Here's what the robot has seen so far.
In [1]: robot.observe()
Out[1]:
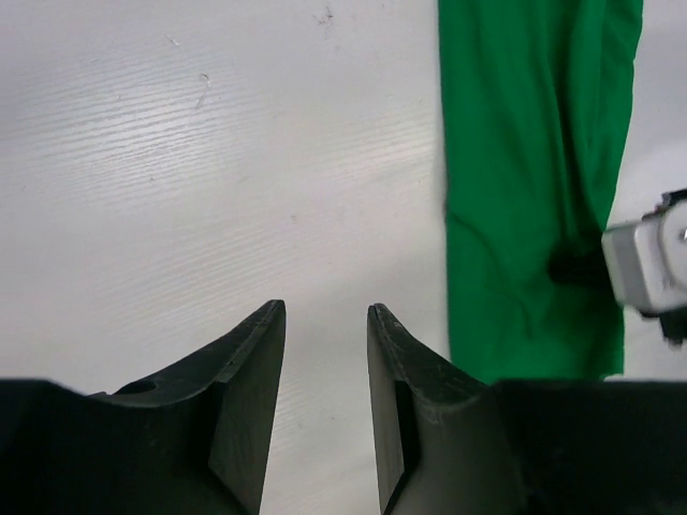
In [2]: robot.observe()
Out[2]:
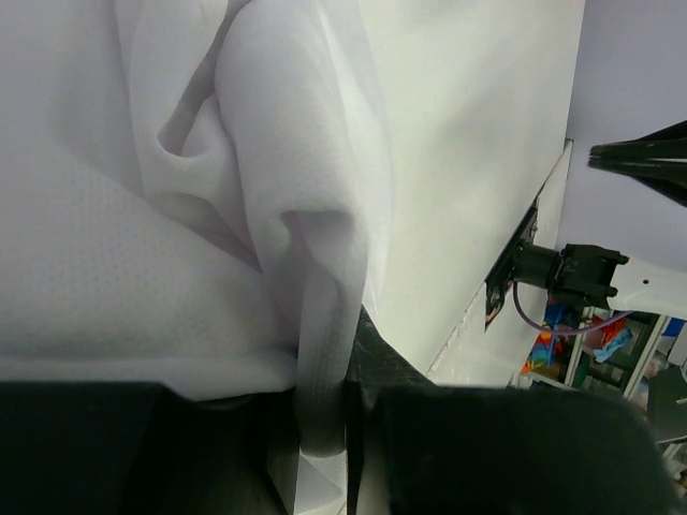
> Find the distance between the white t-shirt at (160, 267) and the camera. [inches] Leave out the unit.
5.3
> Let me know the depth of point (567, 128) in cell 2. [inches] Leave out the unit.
30.3
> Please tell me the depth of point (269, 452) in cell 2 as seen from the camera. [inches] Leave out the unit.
3.0
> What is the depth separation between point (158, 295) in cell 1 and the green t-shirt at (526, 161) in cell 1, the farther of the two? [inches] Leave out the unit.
2.5
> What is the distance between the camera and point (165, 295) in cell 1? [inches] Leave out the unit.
10.5
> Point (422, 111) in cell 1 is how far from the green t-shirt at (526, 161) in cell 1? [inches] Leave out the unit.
3.7
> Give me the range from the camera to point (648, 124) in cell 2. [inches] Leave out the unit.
27.2
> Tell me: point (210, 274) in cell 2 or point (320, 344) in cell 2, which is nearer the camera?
point (320, 344) in cell 2
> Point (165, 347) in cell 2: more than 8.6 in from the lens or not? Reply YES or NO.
NO
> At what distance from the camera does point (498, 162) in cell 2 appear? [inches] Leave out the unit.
19.0
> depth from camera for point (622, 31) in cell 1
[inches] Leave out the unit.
13.6
